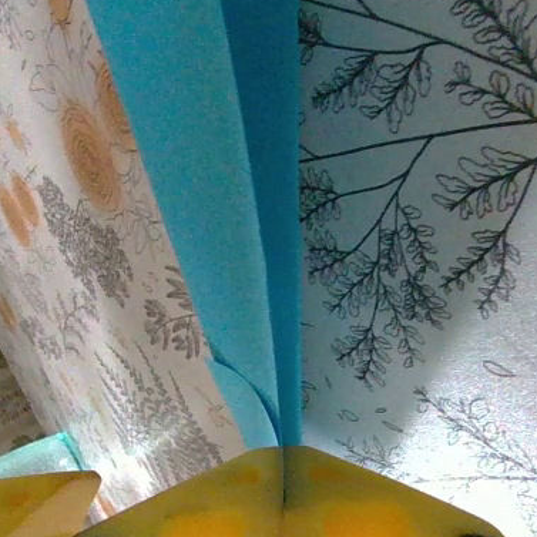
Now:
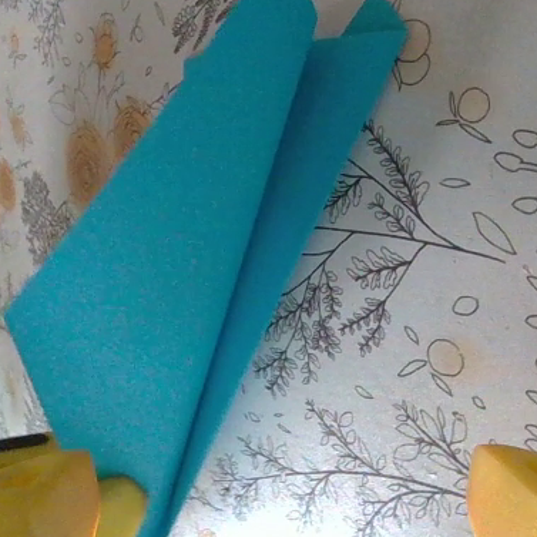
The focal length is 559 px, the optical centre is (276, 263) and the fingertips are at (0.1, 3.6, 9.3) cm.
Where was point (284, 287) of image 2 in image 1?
[347, 242]
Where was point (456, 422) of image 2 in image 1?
out of view
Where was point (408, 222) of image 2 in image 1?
[520, 95]
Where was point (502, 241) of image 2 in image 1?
out of view
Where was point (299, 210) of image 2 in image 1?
[342, 128]
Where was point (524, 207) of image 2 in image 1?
out of view
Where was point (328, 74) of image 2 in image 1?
out of view
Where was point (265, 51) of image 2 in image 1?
out of view
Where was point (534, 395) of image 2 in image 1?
out of view
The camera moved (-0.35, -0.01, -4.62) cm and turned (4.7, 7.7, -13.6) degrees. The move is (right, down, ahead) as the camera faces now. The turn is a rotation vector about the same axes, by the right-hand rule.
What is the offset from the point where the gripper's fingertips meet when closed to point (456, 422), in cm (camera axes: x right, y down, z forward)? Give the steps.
Same point in image 1: out of view, so can't triangulate
Estimated depth ≈ 12.7 cm
Right of the camera = (x − centre x) × depth ÷ focal length = (456 − 276) × 12.7 ÷ 559 = 4.1 cm
Down from the camera = (y − centre y) × depth ÷ focal length = (422 − 263) × 12.7 ÷ 559 = 3.6 cm
From the fingertips = (right, down, depth) − fingertips = (4.1, 3.6, 12.7) − (0.1, 3.6, 9.3) = (4.0, 0.0, 3.4) cm
Is that point where the fingertips would close? no
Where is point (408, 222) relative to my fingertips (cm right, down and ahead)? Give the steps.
Same point in image 1: (520, 95)
Lens distortion: small
Corrected for the turn = (520, 95) rotated by (-4.7, -7.7, 13.6) degrees = (457, 200)
Shift in x = 457 − 408 = 49 px
Pixels from centre = 457 − 276 = 181 px
Depth = (focal length × move right − pixels from centre × move ahead) ÷ shift = (559 × (-0.35) − 181 × (-4.62)) ÷ 49 = (-195.65 − (-836.22)) ÷ 49 = 640.57 ÷ 49 = 13.1 cm
Right of the camera = (x − centre x) × depth ÷ focal length = (408 − 276) × 13.1 ÷ 559 = 3.1 cm
Down from the camera = (y − centre y) × depth ÷ focal length = (222 − 263) × 13.1 ÷ 559 = -1.0 cm
From the fingertips = (right, down, depth) − fingertips = (3.1, -1.0, 13.1) − (0.1, 3.6, 9.3) = (3.0, -4.6, 3.8) cm
Is that point where the fingertips would close? no
